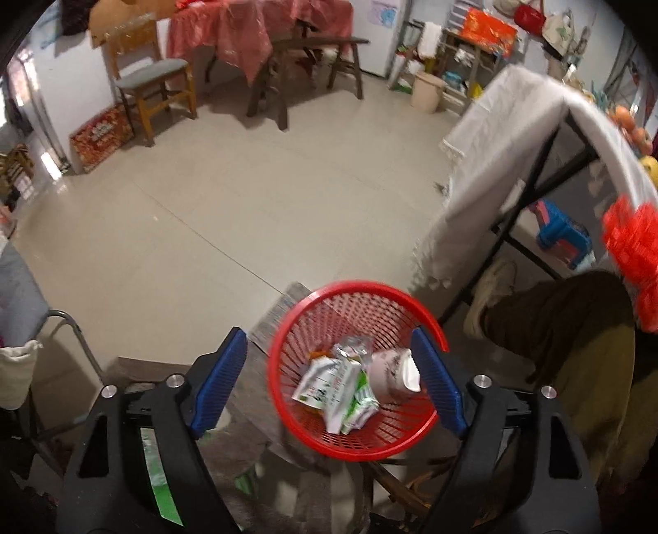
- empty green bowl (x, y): No empty green bowl visible
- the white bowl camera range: Not in this picture
- point <447, 297> depth estimate: 820 mm
- pixel of the red waste basket: <357, 448>
